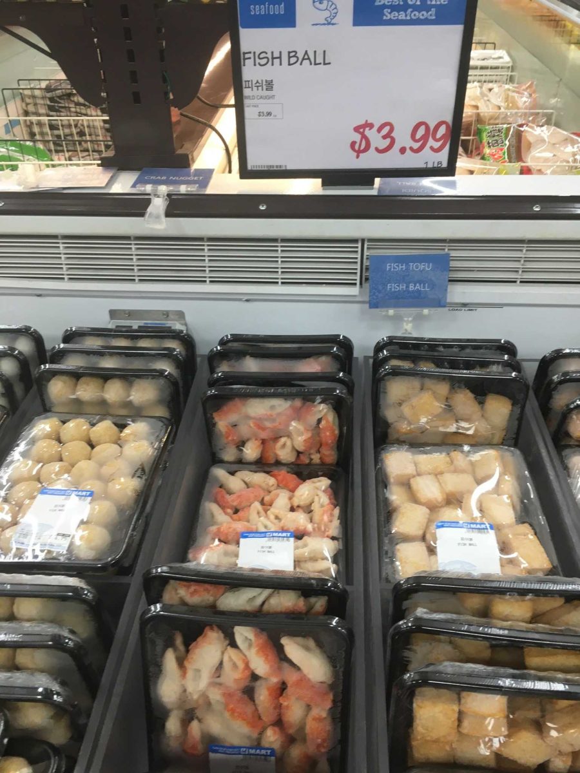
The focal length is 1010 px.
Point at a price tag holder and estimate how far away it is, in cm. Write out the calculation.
Position in the image: (408, 281)
Edges: (368, 283), (448, 278)
Span in the image = sqrt((448 - 368)^2 + (283 - 278)^2) = 80 px
True span: about 7.8 cm
Distance from the camera = focal length * true span / span in the image = 1010 * 7.8 / 80 = 98.5 cm
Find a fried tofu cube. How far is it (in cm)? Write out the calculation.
Position in the image: (525, 745)
Edges: (504, 738), (551, 756)
Span in the image = sqrt((551 - 504)^2 + (756 - 738)^2) = 50 px
True span: about 3.6 cm
Distance from the camera = focal length * true span / span in the image = 1010 * 3.6 / 50 = 72.7 cm
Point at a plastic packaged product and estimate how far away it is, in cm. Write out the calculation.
Position in the image: (243, 591)
Edges: (143, 582), (345, 599)
Span in the image = sqrt((345 - 143)^2 + (599 - 582)^2) = 203 px
True span: about 15.8 cm
Distance from the camera = focal length * true span / span in the image = 1010 * 15.8 / 203 = 78.6 cm
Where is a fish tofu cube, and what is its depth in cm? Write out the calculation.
Position in the image: (435, 714)
Edges: (432, 687), (438, 741)
Span in the image = sqrt((438 - 432)^2 + (741 - 687)^2) = 54 px
True span: about 3.9 cm
Distance from the camera = focal length * true span / span in the image = 1010 * 3.9 / 54 = 72.9 cm
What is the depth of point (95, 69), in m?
0.953
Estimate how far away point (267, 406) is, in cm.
96.6
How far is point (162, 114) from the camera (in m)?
0.965
